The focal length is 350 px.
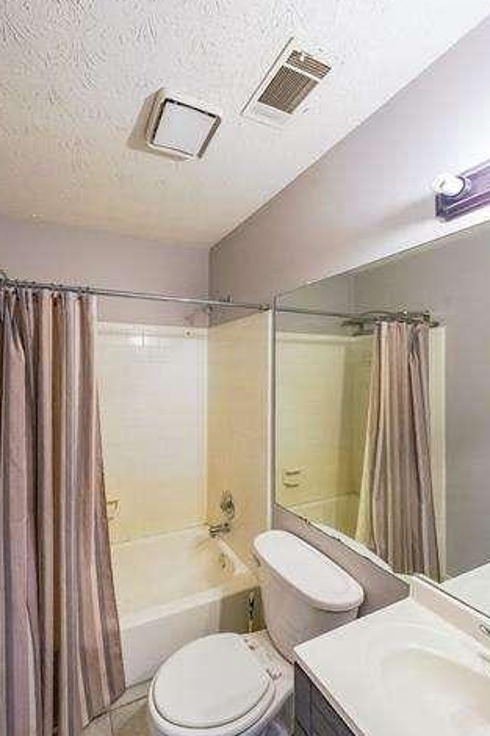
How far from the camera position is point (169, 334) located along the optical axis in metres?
2.30

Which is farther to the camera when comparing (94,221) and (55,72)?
(94,221)

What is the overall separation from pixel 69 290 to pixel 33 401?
451mm

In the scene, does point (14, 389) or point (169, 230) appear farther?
point (169, 230)

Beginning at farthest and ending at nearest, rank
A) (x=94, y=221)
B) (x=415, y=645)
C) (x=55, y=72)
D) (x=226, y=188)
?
1. (x=94, y=221)
2. (x=226, y=188)
3. (x=55, y=72)
4. (x=415, y=645)

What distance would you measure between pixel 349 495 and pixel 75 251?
1.98 m

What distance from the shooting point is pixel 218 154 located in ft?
4.70

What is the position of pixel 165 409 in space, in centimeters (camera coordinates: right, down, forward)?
(-53, 28, 227)

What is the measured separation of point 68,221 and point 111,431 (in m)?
1.25

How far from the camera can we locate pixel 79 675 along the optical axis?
127 centimetres

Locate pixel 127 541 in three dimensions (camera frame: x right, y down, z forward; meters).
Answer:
(-0.74, 1.09, 2.11)

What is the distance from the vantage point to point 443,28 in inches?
39.1

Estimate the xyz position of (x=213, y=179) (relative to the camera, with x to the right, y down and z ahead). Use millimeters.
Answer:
(-149, -841, 1617)

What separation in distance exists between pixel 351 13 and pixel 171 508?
236 centimetres

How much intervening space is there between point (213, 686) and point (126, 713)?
2.10 feet

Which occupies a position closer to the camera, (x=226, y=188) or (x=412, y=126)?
(x=412, y=126)

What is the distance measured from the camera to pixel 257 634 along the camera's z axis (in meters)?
1.39

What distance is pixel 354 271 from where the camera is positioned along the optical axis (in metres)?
1.33

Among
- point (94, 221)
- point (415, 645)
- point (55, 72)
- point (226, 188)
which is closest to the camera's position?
point (415, 645)

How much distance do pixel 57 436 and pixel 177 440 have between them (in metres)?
1.07

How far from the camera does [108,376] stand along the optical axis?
2.11m

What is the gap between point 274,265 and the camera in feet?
5.89

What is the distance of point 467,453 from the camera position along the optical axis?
102cm
